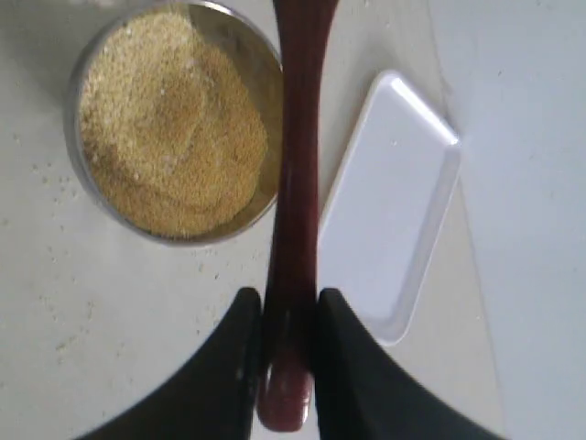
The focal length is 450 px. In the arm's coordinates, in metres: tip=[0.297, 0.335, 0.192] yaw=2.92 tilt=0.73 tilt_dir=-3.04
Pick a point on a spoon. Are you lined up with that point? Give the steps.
Spoon: pixel (304, 20)
Where the gripper would land if lowered straight down: (66, 214)
Offset right in the image ≈ -0.003 m
Offset up in the image ≈ 0.075 m
Image right, in the arm's axes = (cos(yaw), sin(yaw)) = (cos(2.92), sin(2.92)) = (-0.976, 0.220)
Image up, in the arm's axes = (-sin(yaw), cos(yaw)) = (-0.220, -0.976)
Move = offset right × image right + offset up × image up = -0.003 × (-0.976, 0.220) + 0.075 × (-0.220, -0.976) = (-0.014, -0.074) m
Goal = tip + move = (0.297, 0.335) + (-0.014, -0.074) = (0.283, 0.261) m
Length of the move = √((-0.014)² + (-0.074)²) = 0.075 m
Lined up (within 0.02 m)? 0.075 ≥ 0.02, so no
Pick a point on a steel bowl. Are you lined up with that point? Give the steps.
Steel bowl: pixel (222, 27)
Where the gripper would land if lowered straight down: (66, 214)
Offset right in the image ≈ 0.074 m
Offset up in the image ≈ 0.110 m
Image right, in the arm's axes = (cos(yaw), sin(yaw)) = (cos(2.92), sin(2.92)) = (-0.976, 0.220)
Image up, in the arm's axes = (-sin(yaw), cos(yaw)) = (-0.220, -0.976)
Move = offset right × image right + offset up × image up = 0.074 × (-0.976, 0.220) + 0.110 × (-0.220, -0.976) = (-0.096, -0.091) m
Goal = tip + move = (0.297, 0.335) + (-0.096, -0.091) = (0.201, 0.244) m
Length of the move = √((-0.096)² + (-0.091)²) = 0.132 m
Lined up (within 0.02 m)? 0.132 ≥ 0.02, so no
